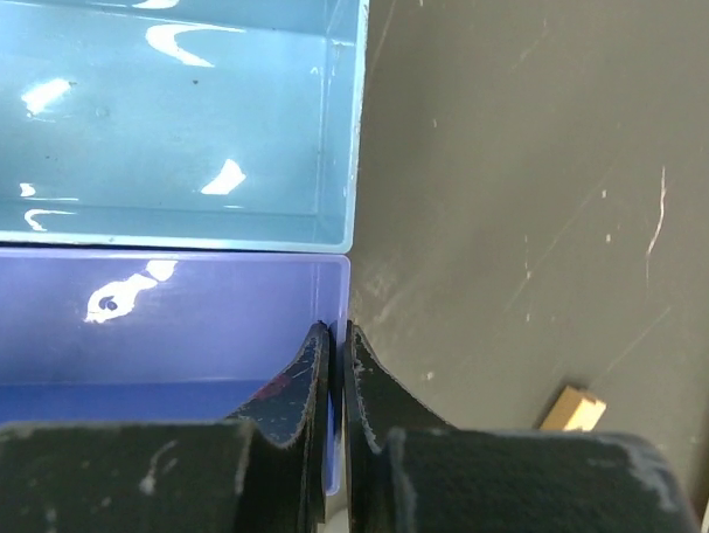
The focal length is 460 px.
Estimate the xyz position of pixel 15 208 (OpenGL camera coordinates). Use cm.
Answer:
(-12.3, 2.1, -16.4)

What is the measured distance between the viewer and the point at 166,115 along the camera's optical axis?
168 millimetres

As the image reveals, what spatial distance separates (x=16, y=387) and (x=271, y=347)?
0.099 meters

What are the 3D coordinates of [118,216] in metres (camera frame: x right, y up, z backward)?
(-0.084, 0.018, -0.161)

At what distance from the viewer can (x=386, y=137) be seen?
18.6 centimetres

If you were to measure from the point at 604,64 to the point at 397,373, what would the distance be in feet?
0.528

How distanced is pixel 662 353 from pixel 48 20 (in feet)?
0.996

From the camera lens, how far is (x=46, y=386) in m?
0.176

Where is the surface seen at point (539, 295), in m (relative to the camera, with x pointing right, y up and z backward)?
(0.086, -0.013, -0.213)

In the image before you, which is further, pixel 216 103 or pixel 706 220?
pixel 706 220

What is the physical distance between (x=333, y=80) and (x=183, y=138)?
6.0cm

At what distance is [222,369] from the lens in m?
0.188

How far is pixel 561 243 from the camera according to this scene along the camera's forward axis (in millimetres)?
210

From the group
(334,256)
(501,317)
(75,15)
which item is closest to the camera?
(334,256)

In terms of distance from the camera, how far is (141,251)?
119mm

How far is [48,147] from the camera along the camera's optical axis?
0.163m

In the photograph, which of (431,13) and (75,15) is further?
(431,13)

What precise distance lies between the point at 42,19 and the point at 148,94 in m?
0.040

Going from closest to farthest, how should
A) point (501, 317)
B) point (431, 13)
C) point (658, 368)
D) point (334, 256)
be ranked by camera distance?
point (334, 256) → point (431, 13) → point (501, 317) → point (658, 368)

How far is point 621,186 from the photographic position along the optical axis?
0.209 metres

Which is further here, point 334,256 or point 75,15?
point 75,15

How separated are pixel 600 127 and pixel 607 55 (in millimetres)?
30

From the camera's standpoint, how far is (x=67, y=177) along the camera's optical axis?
6.54 inches
